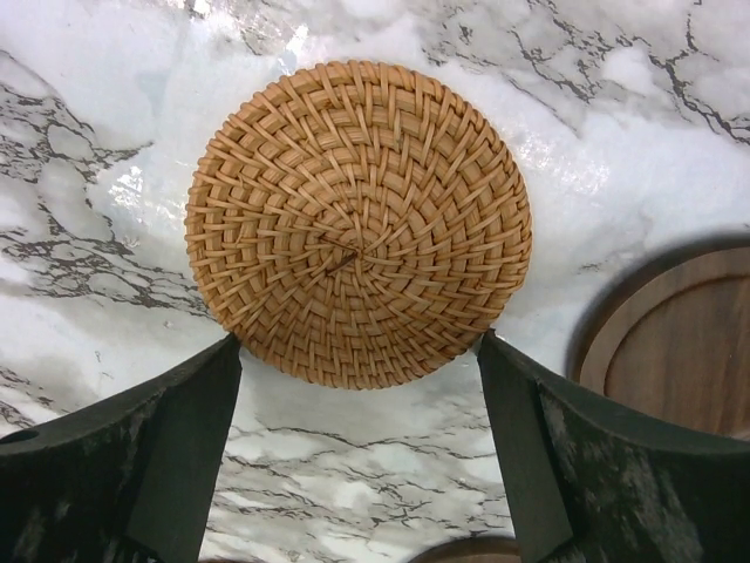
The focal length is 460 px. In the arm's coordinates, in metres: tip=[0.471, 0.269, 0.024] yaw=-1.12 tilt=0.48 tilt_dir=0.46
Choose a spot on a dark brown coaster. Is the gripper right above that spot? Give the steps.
Dark brown coaster: at (674, 352)
Going straight down, the gripper lands at: (359, 344)
Gap right in the image ≈ 0.102 m
Gap up in the image ≈ -0.003 m
Image right, in the arm's axes = (cos(yaw), sin(yaw)) = (cos(-1.12), sin(-1.12)) = (0.436, -0.900)
Image up, in the arm's axes = (-sin(yaw), cos(yaw)) = (0.900, 0.436)
Move = gap right * image right + gap up * image up = 0.102 * (0.436, -0.900) + (-0.003) * (0.900, 0.436) = (0.042, -0.093) m
Target = tip + move = (0.471, 0.269) + (0.042, -0.093) = (0.513, 0.176) m
Distance to move = sqrt(0.042^2 + (-0.093)^2) = 0.102 m
Lined up (within 0.02 m)? 0.102 >= 0.02, so no
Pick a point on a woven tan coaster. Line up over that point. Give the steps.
Woven tan coaster: at (358, 223)
Going straight down, the gripper lands at: (359, 344)
Gap right in the image ≈ 0.001 m
Gap up in the image ≈ 0.041 m
Image right, in the arm's axes = (cos(yaw), sin(yaw)) = (cos(-1.12), sin(-1.12)) = (0.436, -0.900)
Image up, in the arm's axes = (-sin(yaw), cos(yaw)) = (0.900, 0.436)
Move = gap right * image right + gap up * image up = 0.001 * (0.436, -0.900) + 0.041 * (0.900, 0.436) = (0.037, 0.017) m
Target = tip + move = (0.471, 0.269) + (0.037, 0.017) = (0.508, 0.286) m
Distance to move = sqrt(0.037^2 + 0.017^2) = 0.041 m
Lined up to begin with (within 0.02 m)? 0.041 >= 0.02, so no
